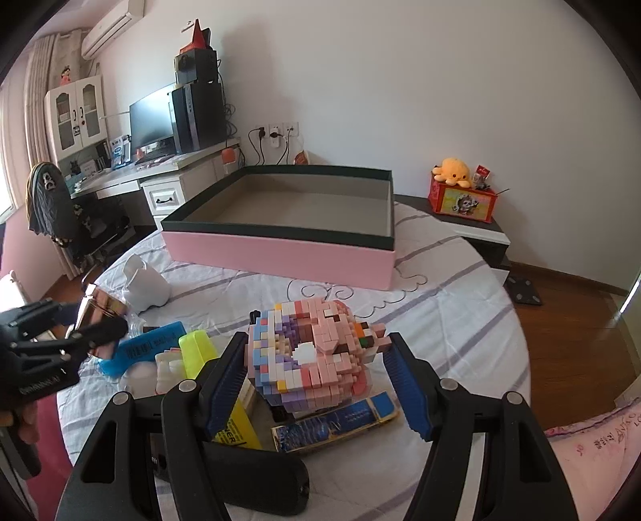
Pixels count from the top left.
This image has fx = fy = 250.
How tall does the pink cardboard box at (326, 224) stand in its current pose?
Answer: 5.7 cm
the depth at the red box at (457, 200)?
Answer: 100.6 cm
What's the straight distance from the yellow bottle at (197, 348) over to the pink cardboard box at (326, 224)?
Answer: 25.8 cm
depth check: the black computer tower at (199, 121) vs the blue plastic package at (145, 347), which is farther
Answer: The black computer tower
